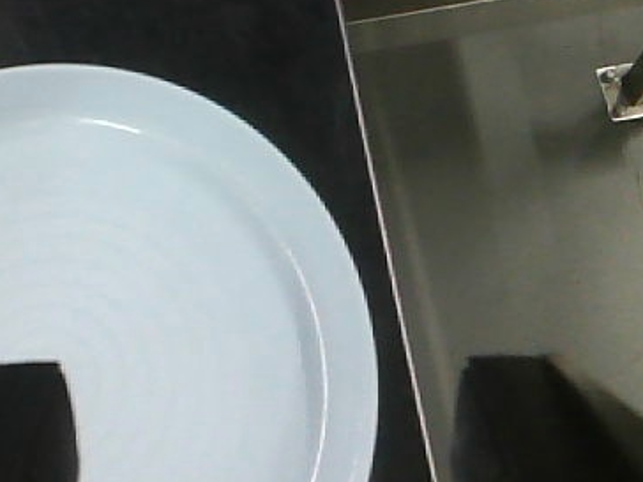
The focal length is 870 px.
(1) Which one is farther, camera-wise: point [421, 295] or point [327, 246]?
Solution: Point [421, 295]
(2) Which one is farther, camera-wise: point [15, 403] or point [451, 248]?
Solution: Point [451, 248]
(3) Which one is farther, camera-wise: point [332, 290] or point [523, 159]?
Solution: Point [523, 159]
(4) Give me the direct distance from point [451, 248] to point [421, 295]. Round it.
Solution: 7 cm
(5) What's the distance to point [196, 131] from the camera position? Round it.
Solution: 25 cm
